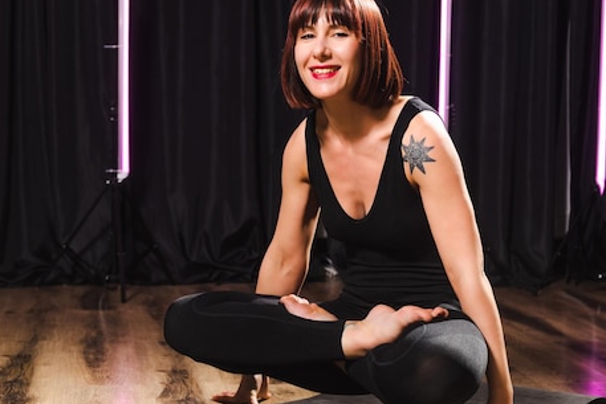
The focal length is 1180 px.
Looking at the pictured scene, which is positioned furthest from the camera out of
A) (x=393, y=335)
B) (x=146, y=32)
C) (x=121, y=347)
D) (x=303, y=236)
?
(x=146, y=32)

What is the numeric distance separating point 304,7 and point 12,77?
2608mm

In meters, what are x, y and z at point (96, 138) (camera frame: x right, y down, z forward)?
(-0.84, -0.26, 4.81)

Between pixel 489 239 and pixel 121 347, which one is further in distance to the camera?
pixel 489 239

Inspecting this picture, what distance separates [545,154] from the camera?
503 cm

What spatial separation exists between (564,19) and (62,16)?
2115mm

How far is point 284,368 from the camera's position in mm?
2356

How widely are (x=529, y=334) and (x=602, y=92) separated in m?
1.53

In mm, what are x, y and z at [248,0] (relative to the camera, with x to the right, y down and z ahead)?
(-224, -830, 4858)

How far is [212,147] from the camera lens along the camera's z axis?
16.1 feet

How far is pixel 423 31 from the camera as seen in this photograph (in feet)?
16.3

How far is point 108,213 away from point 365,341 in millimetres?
2738

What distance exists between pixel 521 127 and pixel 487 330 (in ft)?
9.42

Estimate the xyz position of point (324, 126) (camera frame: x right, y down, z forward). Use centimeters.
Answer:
(5, -17, 259)

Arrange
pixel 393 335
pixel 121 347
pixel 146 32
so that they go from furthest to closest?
pixel 146 32 > pixel 121 347 > pixel 393 335

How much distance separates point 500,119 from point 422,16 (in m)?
0.55

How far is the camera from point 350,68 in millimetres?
2369

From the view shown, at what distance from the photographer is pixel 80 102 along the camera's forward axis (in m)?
4.77

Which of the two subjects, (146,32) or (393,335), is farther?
(146,32)

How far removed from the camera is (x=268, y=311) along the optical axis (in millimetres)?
2367

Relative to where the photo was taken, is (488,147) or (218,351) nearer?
(218,351)

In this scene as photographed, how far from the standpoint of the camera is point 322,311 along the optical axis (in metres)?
2.40

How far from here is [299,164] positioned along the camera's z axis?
2624 mm
